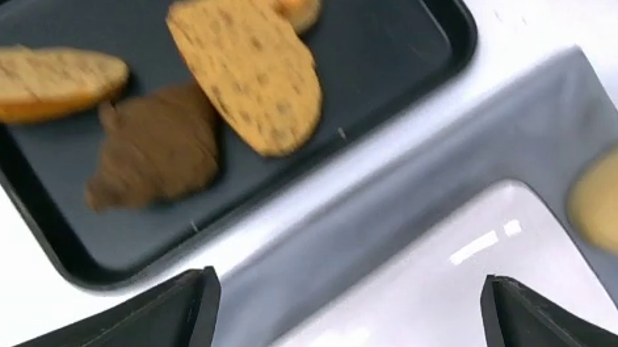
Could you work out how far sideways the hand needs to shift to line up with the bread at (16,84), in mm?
222 mm to the left
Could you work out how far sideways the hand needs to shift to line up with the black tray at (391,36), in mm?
22 mm to the right
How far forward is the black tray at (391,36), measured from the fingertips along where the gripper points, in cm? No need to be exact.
Roughly 29 cm
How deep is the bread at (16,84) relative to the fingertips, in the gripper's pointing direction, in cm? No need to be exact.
Roughly 20 cm
